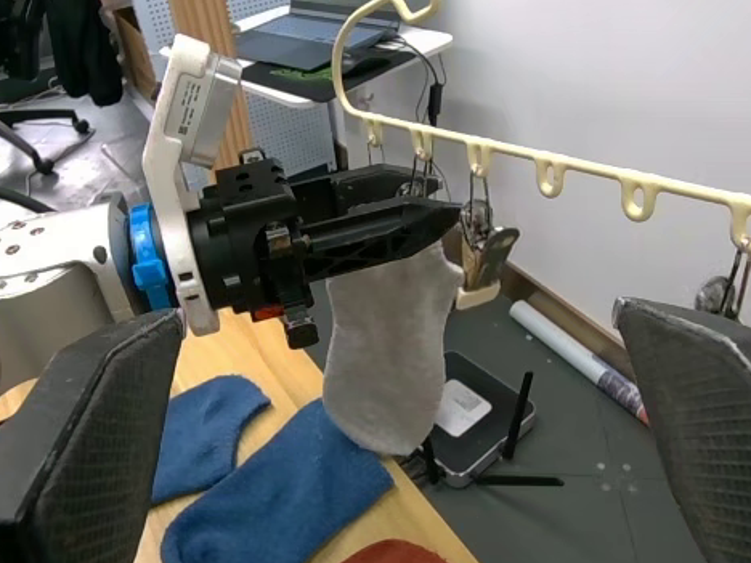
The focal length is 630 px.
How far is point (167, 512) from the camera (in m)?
0.392
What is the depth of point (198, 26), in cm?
50.9
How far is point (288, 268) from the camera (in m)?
0.241
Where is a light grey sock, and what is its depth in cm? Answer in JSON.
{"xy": [385, 360], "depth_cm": 38.2}
